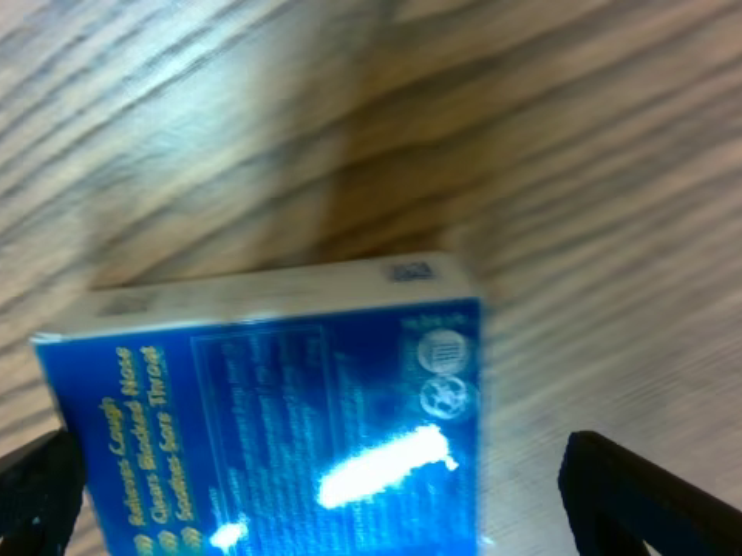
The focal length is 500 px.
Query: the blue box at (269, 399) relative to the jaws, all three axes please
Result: left by 0.008 m; up by 0.014 m; forward by 0.001 m
